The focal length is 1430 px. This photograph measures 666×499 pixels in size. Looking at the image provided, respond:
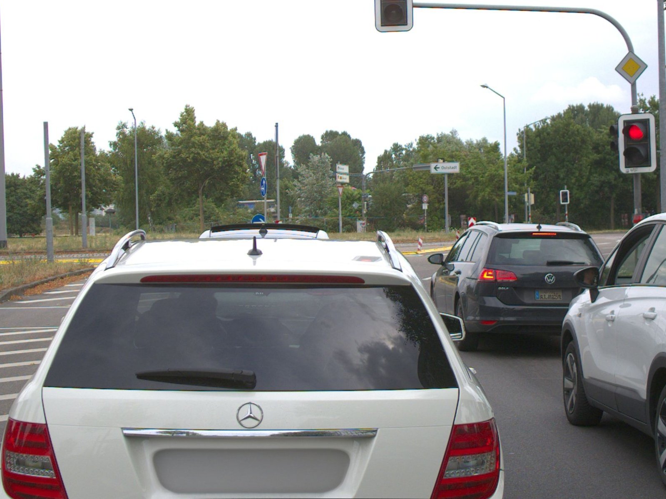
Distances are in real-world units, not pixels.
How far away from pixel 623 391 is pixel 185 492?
17.7ft

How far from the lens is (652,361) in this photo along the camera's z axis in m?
8.44

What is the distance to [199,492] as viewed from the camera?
4131 millimetres

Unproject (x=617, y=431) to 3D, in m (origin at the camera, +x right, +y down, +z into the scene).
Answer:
(2.04, 1.30, 10.26)

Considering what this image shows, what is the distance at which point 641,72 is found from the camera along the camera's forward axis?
78.9 ft

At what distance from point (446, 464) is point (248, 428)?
621 mm

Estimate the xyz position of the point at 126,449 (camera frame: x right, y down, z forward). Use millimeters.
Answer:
(-613, 590, 4230)

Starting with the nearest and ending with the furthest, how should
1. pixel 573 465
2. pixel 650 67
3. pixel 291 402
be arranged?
pixel 291 402
pixel 573 465
pixel 650 67

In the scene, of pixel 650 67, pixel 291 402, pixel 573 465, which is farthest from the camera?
pixel 650 67

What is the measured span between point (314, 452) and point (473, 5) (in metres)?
20.7

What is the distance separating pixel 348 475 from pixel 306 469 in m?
0.13

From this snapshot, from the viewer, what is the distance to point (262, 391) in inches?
170

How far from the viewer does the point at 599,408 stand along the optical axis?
10219mm

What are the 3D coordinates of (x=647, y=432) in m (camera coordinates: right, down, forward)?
(2.21, 1.28, 10.08)

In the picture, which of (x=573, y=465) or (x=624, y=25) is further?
(x=624, y=25)

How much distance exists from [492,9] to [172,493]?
2079cm

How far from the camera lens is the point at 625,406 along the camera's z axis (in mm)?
9196

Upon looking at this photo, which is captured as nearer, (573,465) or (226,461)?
(226,461)

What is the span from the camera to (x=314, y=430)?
4265 millimetres

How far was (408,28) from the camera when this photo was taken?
79.2 feet

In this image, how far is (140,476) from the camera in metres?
4.29

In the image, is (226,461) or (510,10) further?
(510,10)

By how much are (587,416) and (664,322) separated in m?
2.19
